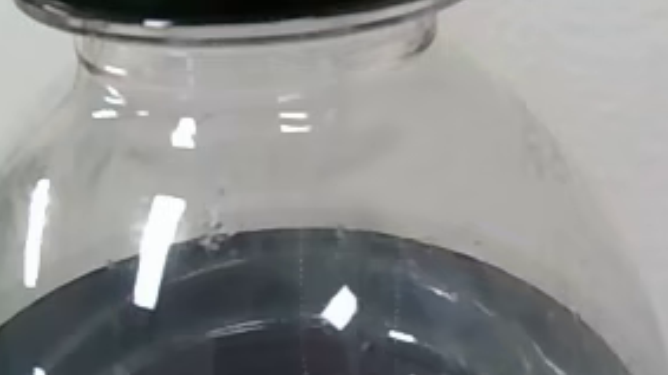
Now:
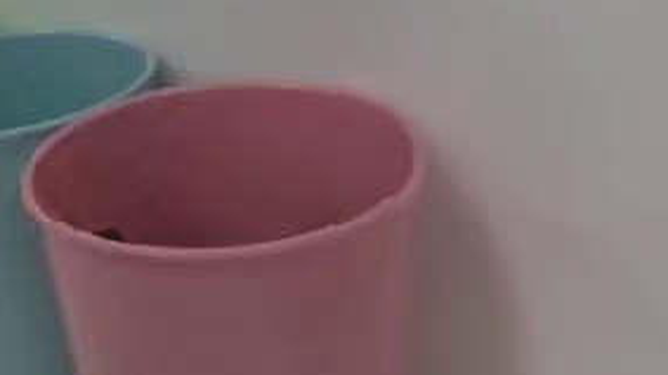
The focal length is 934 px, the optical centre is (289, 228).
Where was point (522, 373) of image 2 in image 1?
out of view
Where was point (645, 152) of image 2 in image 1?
out of view
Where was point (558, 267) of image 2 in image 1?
out of view
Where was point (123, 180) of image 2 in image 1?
out of view
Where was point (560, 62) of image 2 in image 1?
out of view
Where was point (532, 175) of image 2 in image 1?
out of view
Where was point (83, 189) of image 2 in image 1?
out of view
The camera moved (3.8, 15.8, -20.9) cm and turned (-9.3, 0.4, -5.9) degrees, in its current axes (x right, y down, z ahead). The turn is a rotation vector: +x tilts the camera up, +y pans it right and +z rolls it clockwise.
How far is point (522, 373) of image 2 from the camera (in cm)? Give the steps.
In image 1: out of view, so can't triangulate
Depth ≈ 44.5 cm
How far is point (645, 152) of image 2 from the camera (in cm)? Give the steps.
In image 1: out of view, so can't triangulate
Depth ≈ 36.2 cm
